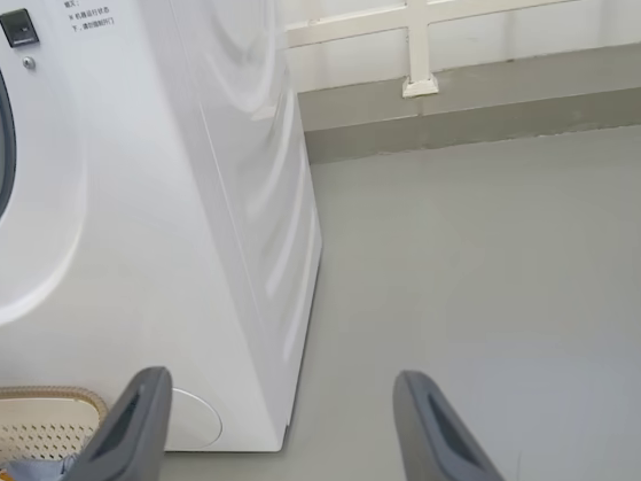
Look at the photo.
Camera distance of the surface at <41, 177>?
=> 422 millimetres
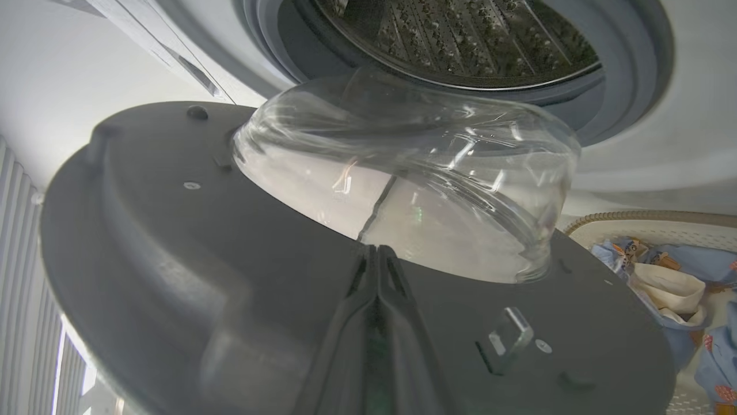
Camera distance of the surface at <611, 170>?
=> 293 millimetres
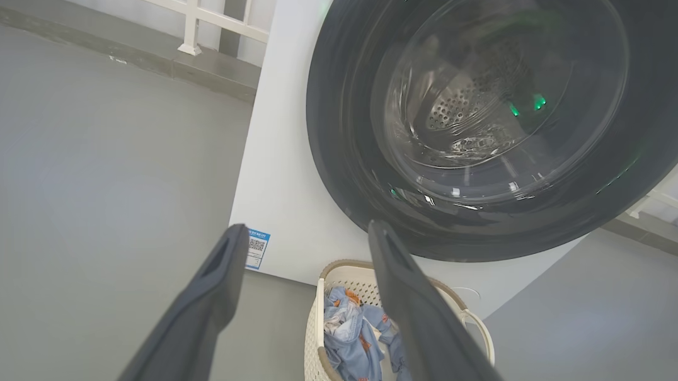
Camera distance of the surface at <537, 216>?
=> 469 millimetres
